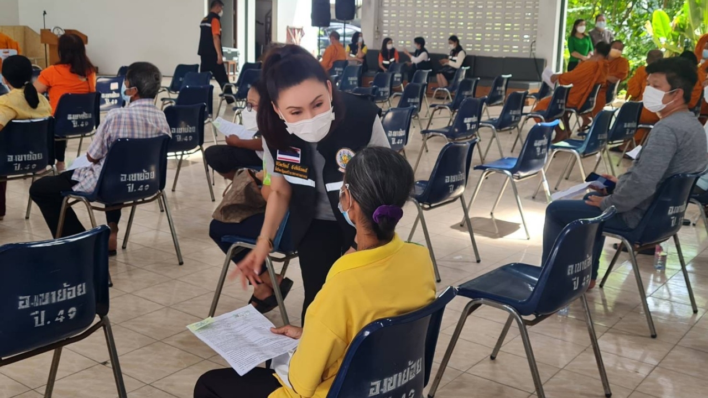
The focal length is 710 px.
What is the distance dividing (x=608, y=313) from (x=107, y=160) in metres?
2.74

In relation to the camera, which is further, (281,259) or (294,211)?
(281,259)

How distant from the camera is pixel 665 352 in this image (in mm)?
3248

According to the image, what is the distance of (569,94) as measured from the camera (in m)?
8.60

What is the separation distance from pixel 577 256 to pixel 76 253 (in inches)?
67.2

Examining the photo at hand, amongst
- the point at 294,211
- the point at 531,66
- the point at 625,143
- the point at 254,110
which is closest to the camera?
the point at 294,211

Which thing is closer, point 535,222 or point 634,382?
point 634,382

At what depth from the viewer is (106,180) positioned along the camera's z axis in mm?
3768

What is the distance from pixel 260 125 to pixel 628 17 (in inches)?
562

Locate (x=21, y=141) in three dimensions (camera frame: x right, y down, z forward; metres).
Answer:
(-2.12, -0.37, 4.51)

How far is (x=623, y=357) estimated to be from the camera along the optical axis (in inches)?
125

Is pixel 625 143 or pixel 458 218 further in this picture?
pixel 625 143

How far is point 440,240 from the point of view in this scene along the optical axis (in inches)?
192

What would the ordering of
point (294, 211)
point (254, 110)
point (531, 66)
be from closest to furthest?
point (294, 211) → point (254, 110) → point (531, 66)

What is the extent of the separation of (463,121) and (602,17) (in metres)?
6.84

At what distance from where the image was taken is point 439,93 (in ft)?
47.0

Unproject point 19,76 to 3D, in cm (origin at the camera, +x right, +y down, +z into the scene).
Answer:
(-232, -85, 491)

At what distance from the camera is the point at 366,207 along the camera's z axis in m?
1.74

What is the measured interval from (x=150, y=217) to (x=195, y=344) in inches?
88.6

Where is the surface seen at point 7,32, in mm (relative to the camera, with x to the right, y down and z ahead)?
(-8041, -3870, 16406)

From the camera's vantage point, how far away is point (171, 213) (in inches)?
212

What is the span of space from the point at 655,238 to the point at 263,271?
6.39 feet

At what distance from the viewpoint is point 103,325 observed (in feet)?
7.84
